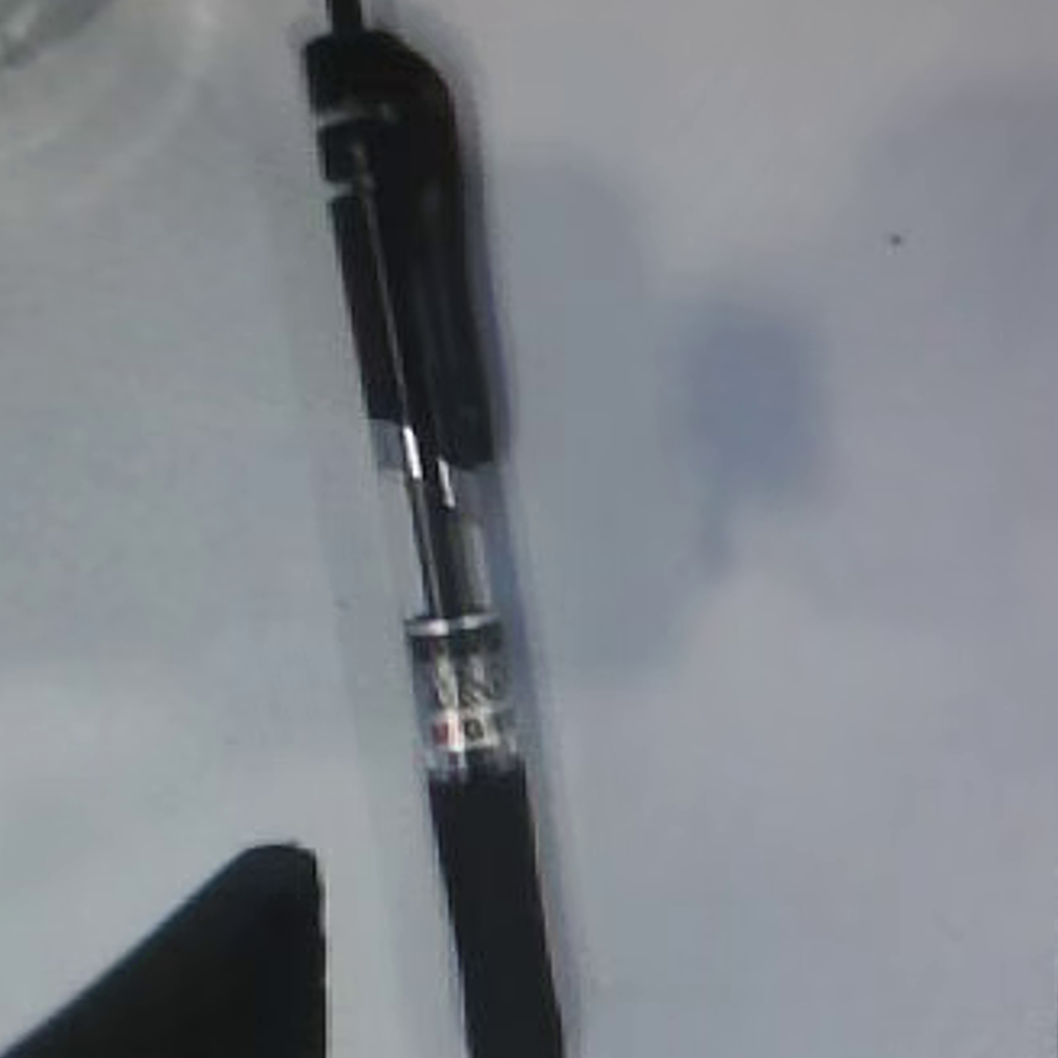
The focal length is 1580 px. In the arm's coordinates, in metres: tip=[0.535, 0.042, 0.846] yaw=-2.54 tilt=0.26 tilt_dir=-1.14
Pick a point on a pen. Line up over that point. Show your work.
Pen: at (379, 98)
Where the gripper would land: (662, 735)
Gap right in the picture ~ -0.032 m
Gap up in the picture ~ 0.073 m
Picture right, in the arm's axes = (cos(yaw), sin(yaw)) = (cos(-2.54), sin(-2.54)) = (-0.824, -0.566)
Picture up, in the arm's axes = (-sin(yaw), cos(yaw)) = (0.566, -0.824)
Move = gap right * picture right + gap up * picture up = -0.032 * (-0.824, -0.566) + 0.073 * (0.566, -0.824) = (0.068, -0.042) m
Target = tip + move = (0.535, 0.042) + (0.068, -0.042) = (0.603, 0.000) m
Length of the move = sqrt(0.068**2 + (-0.042)**2) = 0.080 m
Lined up to begin with (within 0.02 m)? 0.080 >= 0.02, so no
